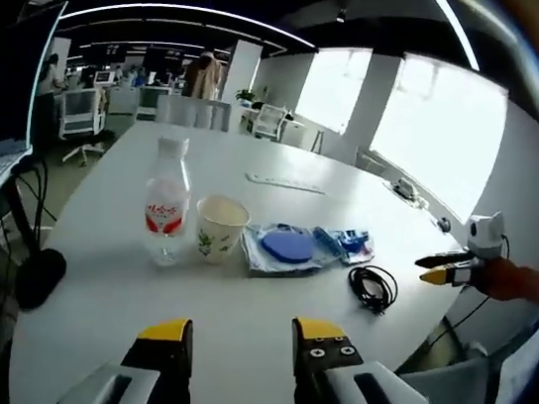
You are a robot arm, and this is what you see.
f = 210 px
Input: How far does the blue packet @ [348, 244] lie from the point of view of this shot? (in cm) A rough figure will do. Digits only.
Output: 41
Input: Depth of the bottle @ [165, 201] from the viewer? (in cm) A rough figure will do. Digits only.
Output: 21
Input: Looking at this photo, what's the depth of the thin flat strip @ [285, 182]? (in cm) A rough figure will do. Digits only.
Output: 66
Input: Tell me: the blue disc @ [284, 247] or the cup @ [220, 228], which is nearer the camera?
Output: cup
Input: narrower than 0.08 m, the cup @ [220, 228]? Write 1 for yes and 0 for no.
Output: 1
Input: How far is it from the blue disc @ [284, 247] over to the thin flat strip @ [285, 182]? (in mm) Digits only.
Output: 347
